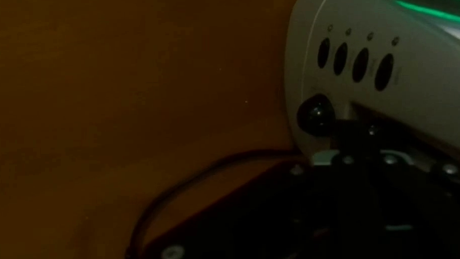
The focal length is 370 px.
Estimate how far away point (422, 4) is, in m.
0.172
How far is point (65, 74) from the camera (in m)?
0.209
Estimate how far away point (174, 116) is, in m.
0.248
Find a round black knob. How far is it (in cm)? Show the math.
Pixel: (315, 112)
Opposite edges: (310, 134), (323, 95)
Size in pixels = sqrt((323 - 310)^2 + (134 - 95)^2) = 41 px
Actual size ≈ 2.3 cm
Depth = focal length * actual size / size in pixels = 370 * 2.3 / 41 = 20.8 cm
